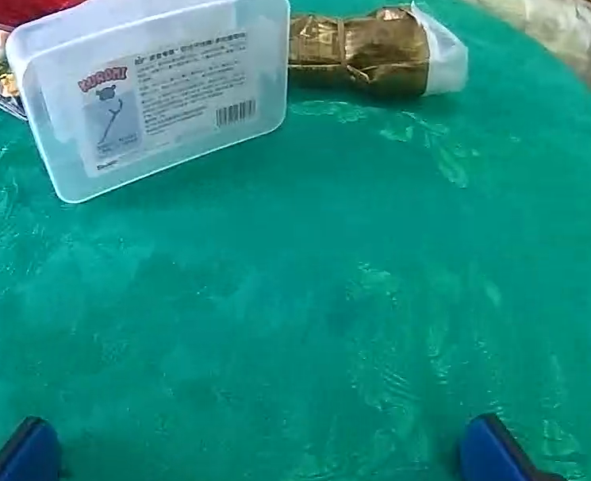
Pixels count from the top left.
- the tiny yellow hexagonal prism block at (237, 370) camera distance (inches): No tiny yellow hexagonal prism block in this image.
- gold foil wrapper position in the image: (369, 49)
